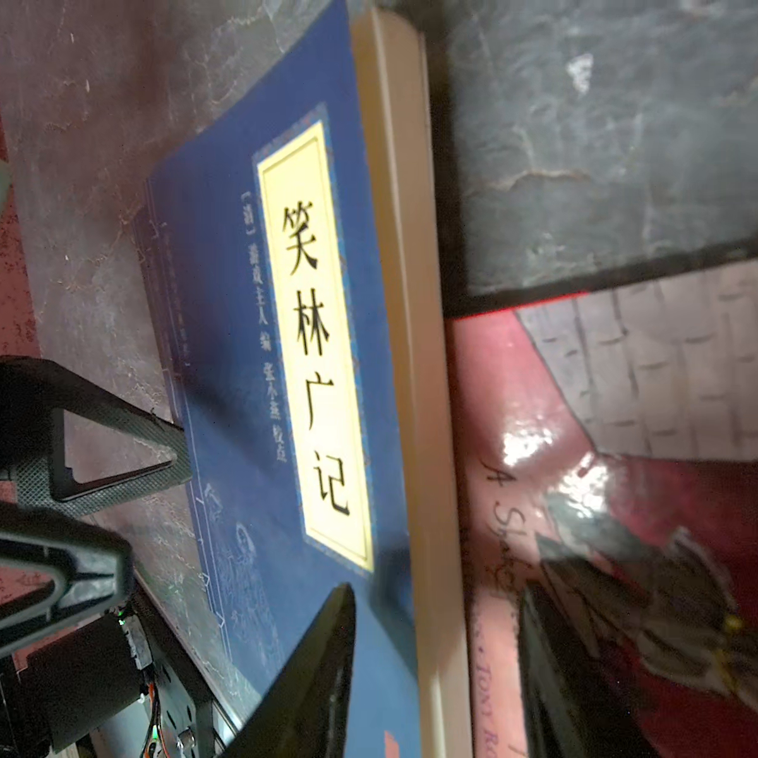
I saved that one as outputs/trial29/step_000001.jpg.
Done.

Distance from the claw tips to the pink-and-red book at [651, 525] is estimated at 50 millimetres.
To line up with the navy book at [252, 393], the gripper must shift left.
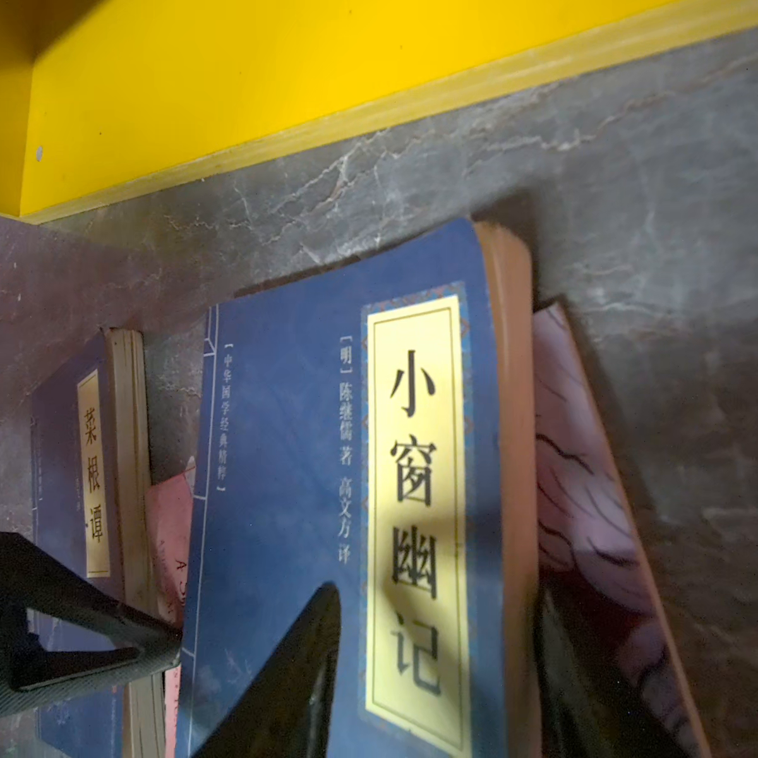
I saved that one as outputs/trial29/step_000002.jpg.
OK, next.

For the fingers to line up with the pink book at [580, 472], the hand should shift 34 millimetres to the right.
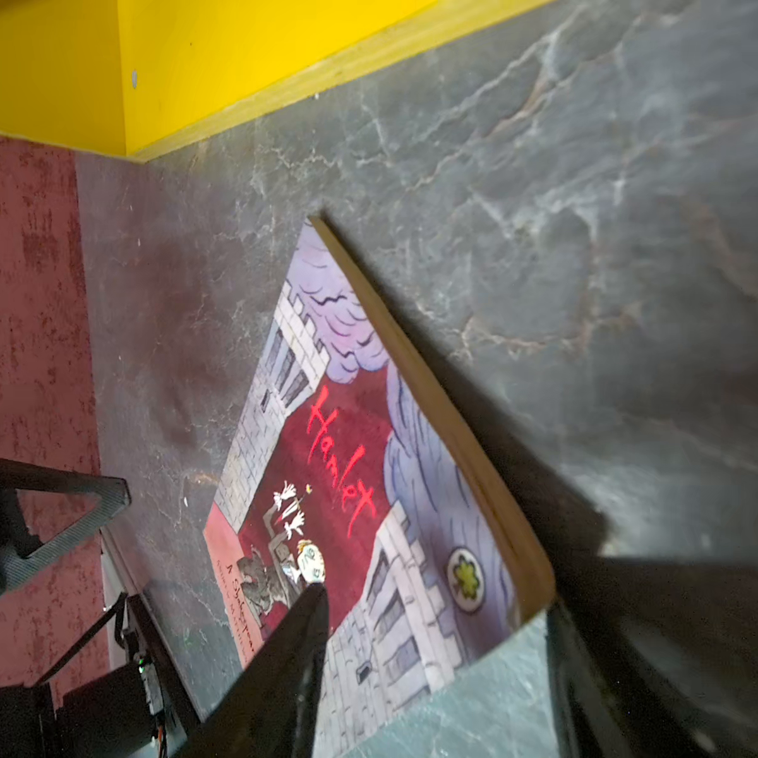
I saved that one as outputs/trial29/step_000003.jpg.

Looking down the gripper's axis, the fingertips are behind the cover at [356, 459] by 43 millimetres.
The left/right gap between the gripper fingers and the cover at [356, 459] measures 21 millimetres to the left.
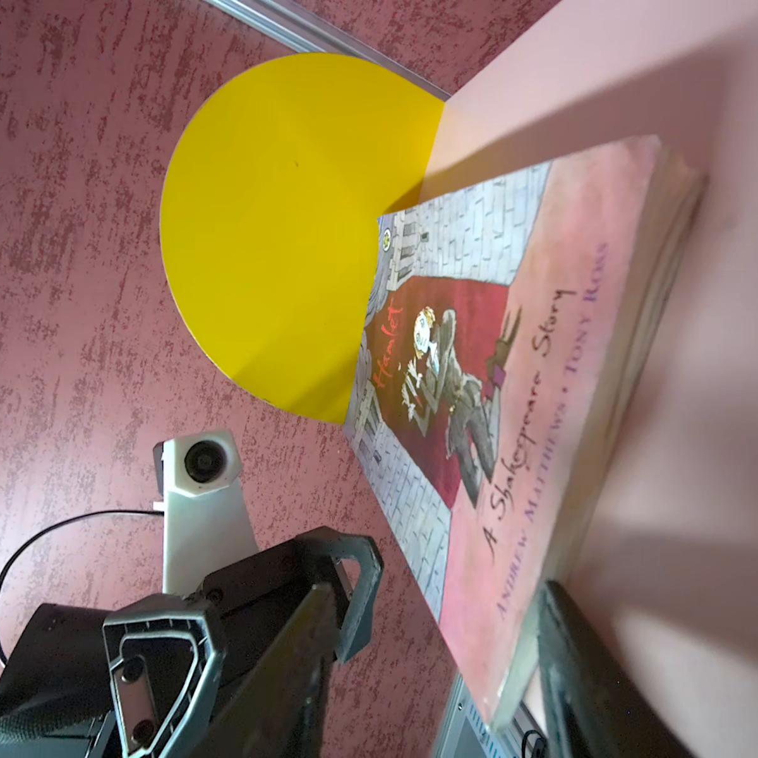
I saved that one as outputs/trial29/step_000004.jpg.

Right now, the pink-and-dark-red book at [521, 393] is 56 millimetres from the gripper tips.
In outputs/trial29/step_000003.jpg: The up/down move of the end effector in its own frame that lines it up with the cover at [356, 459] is 5 millimetres up.
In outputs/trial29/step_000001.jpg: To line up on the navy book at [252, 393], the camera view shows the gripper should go up.
